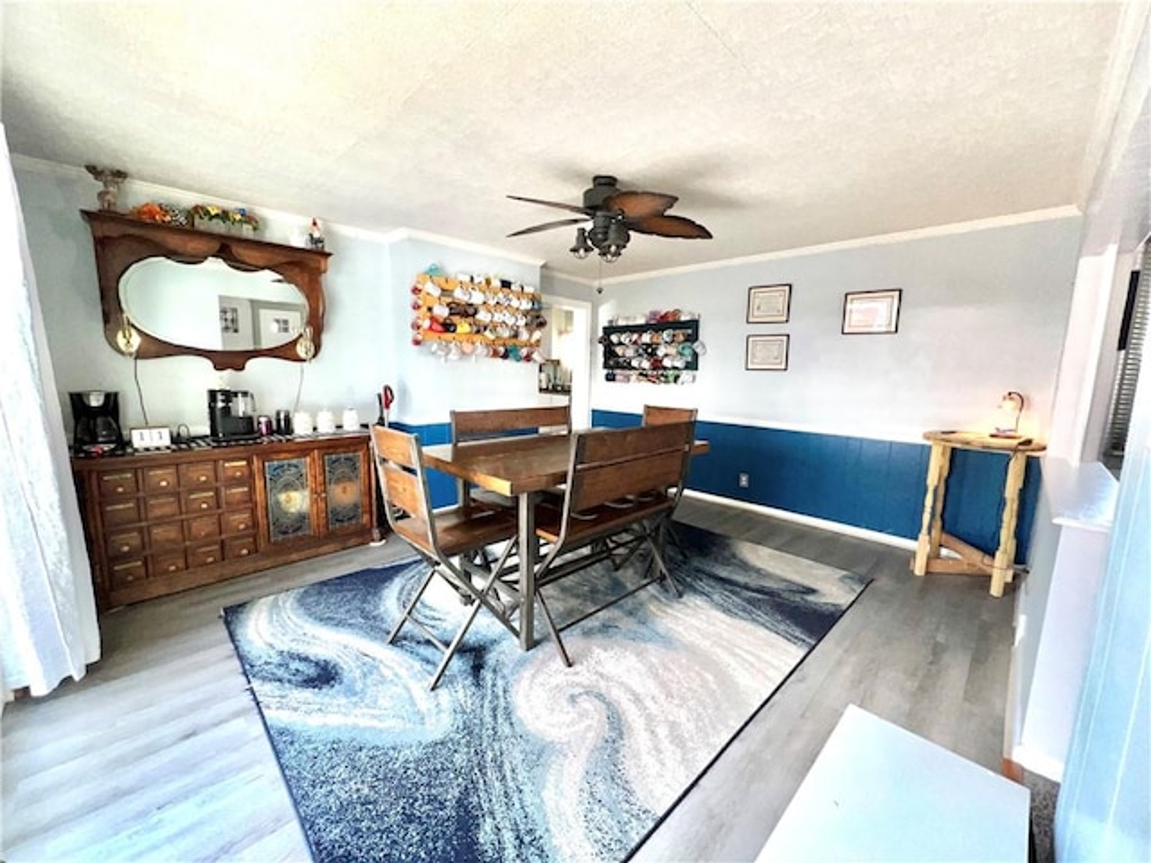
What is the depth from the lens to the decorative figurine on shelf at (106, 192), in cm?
239.3
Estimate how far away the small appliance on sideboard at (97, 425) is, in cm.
237.7
